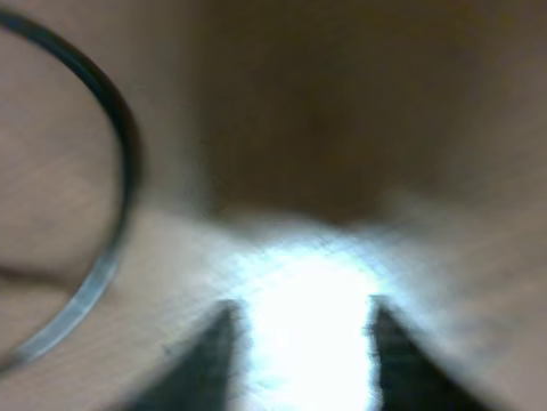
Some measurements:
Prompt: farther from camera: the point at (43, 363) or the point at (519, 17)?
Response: the point at (43, 363)

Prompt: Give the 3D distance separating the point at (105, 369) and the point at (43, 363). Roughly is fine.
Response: approx. 24 millimeters

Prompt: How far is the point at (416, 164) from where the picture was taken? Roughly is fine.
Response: approx. 116 millimeters

